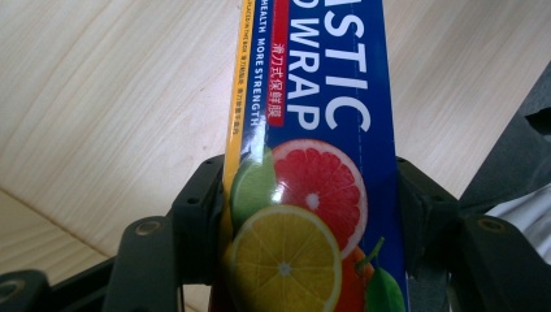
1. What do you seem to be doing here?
Gripping a plastic wrap box
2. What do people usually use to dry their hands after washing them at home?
A towel
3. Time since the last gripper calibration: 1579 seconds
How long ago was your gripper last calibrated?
It was last calibrated 1579 seconds ago.
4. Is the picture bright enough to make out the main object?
Yes, it's clearly lit
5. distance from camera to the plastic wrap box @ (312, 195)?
about 3.3 inches
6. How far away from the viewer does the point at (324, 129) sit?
about 3.6 inches
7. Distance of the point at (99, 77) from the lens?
about 9.3 inches
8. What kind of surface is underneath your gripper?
A light wooden surface
